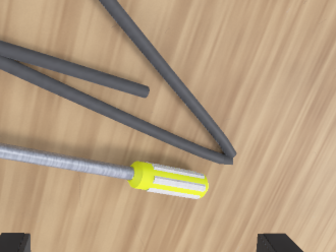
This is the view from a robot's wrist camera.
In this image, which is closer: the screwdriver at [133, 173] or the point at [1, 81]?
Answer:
That would be the point at [1, 81].
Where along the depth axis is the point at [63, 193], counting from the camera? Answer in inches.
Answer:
Roughly 9.4 in from the viewpoint.
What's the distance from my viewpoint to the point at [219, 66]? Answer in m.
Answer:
Its depth is about 0.241 m.
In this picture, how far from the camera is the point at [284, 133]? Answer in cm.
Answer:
28.6 cm, roughly.
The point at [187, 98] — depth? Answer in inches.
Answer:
It's 9.2 in away.
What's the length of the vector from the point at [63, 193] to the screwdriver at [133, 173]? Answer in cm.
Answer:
3.8 cm
